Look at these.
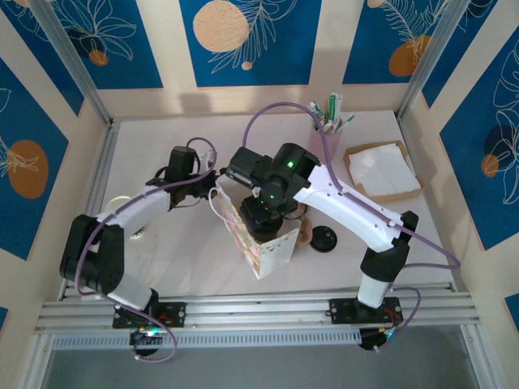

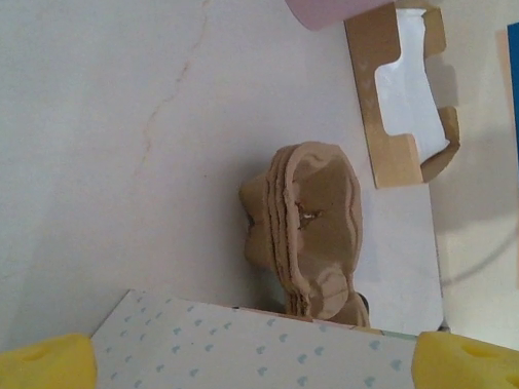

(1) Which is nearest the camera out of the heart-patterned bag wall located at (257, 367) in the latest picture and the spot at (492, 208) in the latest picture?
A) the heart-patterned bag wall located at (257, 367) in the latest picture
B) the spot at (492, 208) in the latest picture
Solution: A
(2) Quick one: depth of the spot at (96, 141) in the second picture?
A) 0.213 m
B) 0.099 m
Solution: A
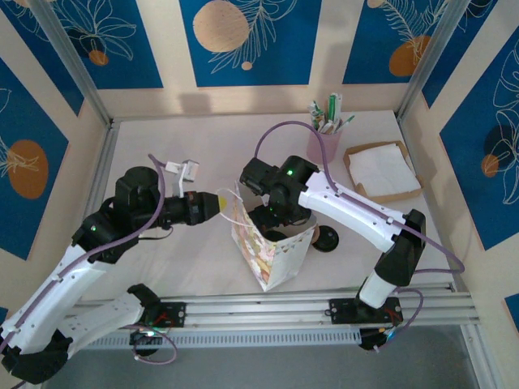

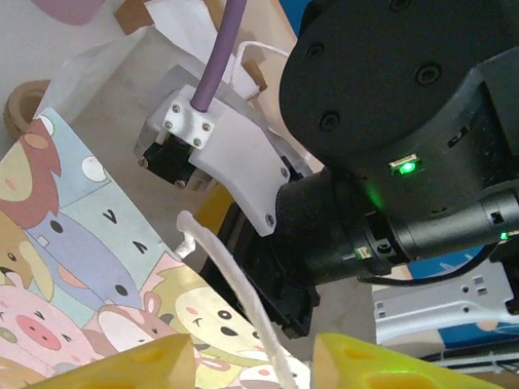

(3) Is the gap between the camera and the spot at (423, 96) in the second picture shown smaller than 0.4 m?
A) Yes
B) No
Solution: B
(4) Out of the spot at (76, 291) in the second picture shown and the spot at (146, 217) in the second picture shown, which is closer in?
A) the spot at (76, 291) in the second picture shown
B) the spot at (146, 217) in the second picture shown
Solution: A
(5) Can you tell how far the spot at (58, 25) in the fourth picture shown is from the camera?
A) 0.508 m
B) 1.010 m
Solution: A
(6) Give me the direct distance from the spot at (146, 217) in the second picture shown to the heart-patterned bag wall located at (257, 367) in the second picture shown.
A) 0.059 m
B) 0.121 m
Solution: B
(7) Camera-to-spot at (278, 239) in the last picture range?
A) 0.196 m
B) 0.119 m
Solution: A
